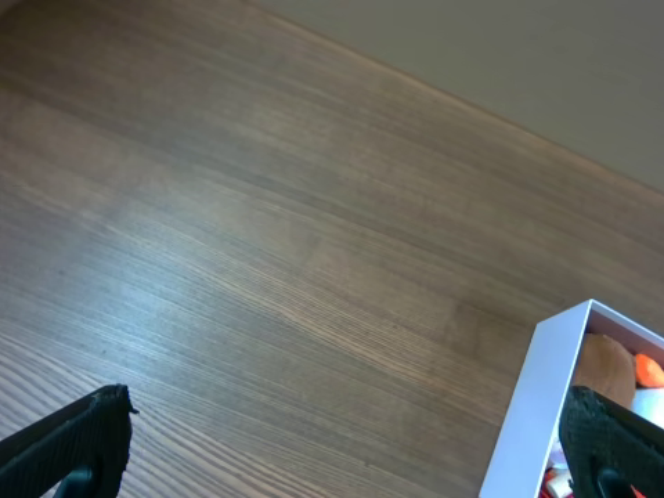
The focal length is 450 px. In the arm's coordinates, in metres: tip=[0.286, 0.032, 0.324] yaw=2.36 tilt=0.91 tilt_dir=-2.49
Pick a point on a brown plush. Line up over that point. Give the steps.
Brown plush: at (605, 364)
Going straight down, the gripper lands at: (281, 449)
Offset right in the image ~ 0.274 m
Offset up in the image ~ 0.068 m
Image right, in the arm's axes = (cos(yaw), sin(yaw)) = (cos(2.36), sin(2.36)) = (-0.710, 0.704)
Image up, in the arm's axes = (-sin(yaw), cos(yaw)) = (-0.704, -0.710)
Move = offset right * image right + offset up * image up = 0.274 * (-0.710, 0.704) + 0.068 * (-0.704, -0.710) = (-0.242, 0.145) m
New position = tip + move = (0.286, 0.032) + (-0.242, 0.145) = (0.044, 0.177) m
Distance to move = sqrt((-0.242)**2 + 0.145**2) = 0.282 m
Lined up before moving (within 0.02 m)? 0.282 >= 0.02, so no
